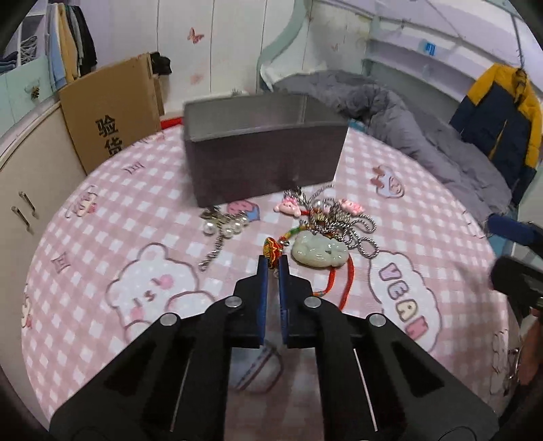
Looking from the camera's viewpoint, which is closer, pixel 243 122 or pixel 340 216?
pixel 340 216

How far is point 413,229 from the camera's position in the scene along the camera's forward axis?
0.178 m

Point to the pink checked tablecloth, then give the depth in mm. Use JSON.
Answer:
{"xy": [101, 237], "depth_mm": 143}

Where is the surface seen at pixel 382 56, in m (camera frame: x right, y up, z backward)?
(1.054, 1.477, -1.418)

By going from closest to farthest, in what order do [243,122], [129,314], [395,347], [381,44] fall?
[395,347] < [129,314] < [243,122] < [381,44]

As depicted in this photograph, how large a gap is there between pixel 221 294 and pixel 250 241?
48 millimetres

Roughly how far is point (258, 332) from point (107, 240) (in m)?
0.164

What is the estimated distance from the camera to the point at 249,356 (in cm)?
10.1

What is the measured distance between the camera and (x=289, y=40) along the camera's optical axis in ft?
4.185

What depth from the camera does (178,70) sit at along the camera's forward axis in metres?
1.161

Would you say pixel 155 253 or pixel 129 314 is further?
pixel 155 253

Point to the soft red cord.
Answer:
[350, 277]

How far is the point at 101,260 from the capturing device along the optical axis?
5.08 inches

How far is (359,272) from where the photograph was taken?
0.475 feet

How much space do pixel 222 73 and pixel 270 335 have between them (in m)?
1.694

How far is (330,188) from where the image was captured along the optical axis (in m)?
0.208

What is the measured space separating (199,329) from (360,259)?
5.22 inches

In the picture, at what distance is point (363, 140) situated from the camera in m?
0.293

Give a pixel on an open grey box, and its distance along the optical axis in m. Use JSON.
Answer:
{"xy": [265, 159], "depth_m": 0.164}

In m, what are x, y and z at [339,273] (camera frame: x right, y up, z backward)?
(0.049, -0.047, -0.144)
